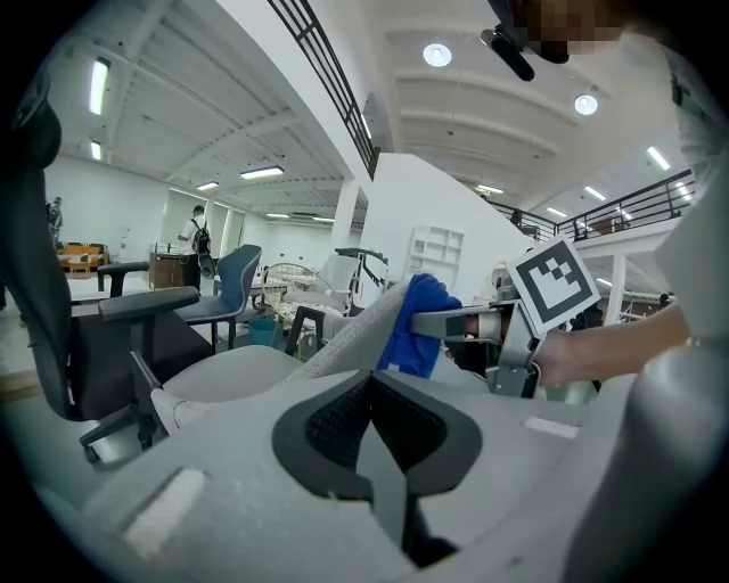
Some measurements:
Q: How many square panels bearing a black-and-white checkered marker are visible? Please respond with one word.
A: One
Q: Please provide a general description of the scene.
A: The photo shows a spacious indoor area with white walls, a high ceiling with lights, and an upper level bordered by dark railings. Office-style chairs stand on the left, and various furnishings are visible farther back. In the foreground, a black gripper is positioned over a grey surface, while a crumpled blue item is held near a person's arm.
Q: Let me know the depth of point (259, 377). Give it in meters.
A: 0.43m.
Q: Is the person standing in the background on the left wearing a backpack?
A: Yes, a dark backpack.
